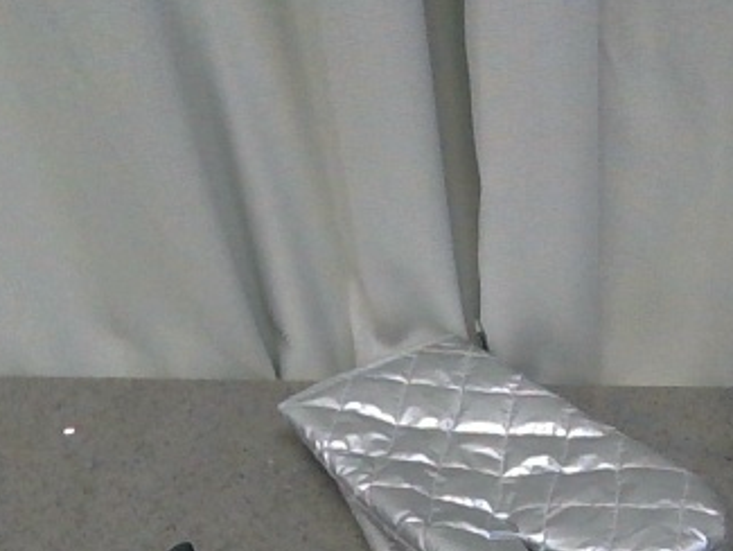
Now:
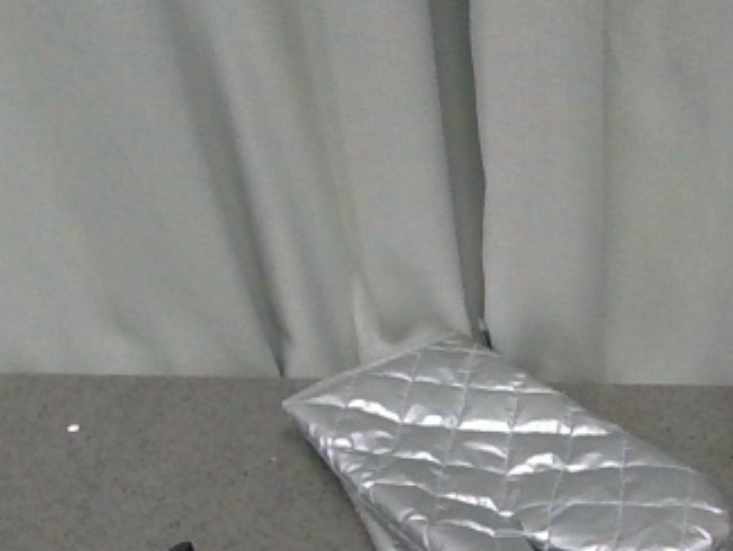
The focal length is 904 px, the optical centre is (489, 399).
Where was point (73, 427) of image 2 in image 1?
[69, 430]
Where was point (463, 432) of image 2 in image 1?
[459, 434]
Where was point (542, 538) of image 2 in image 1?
[538, 540]
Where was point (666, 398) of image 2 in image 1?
[662, 400]
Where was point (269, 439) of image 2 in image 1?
[265, 441]
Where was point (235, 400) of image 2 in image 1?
[231, 403]
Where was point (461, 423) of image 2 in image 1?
[457, 425]
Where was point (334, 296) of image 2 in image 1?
[331, 299]
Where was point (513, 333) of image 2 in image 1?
[508, 334]
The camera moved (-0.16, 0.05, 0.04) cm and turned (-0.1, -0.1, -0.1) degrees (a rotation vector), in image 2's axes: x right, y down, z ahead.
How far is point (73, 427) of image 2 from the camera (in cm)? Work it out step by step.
In image 1: (69, 430)
Lens distortion: small
Without the rotation = (69, 430) rotated by (0.1, 0.1, 0.1) degrees = (71, 428)
Parallax in x = 71 - 73 = -2 px, too small to triangulate
Estimated depth ≈ 61.8 cm
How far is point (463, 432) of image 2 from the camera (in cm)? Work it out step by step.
In image 1: (459, 434)
Lens distortion: small
Without the rotation = (459, 434) rotated by (0.1, 0.1, 0.1) degrees = (461, 432)
Parallax in x = 461 - 463 = -2 px, too small to triangulate
Estimated depth ≈ 56.9 cm
